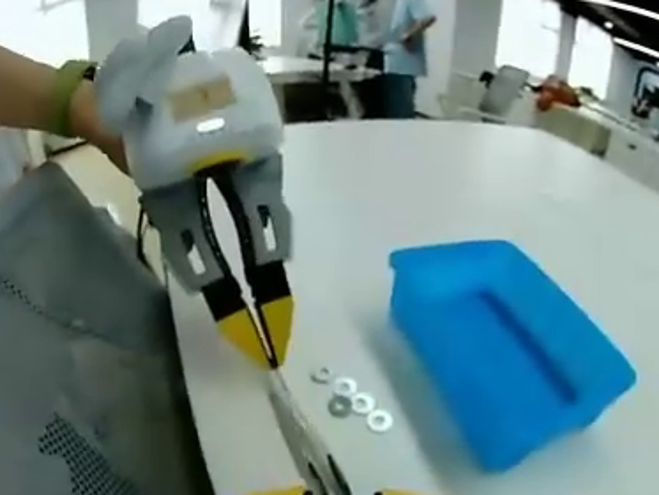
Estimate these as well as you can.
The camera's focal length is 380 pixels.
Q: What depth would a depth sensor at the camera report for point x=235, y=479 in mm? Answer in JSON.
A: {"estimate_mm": 169}
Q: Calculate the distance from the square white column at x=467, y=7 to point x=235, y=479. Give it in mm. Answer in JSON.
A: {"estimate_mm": 4063}
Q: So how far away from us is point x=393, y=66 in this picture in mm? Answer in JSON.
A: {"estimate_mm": 1992}
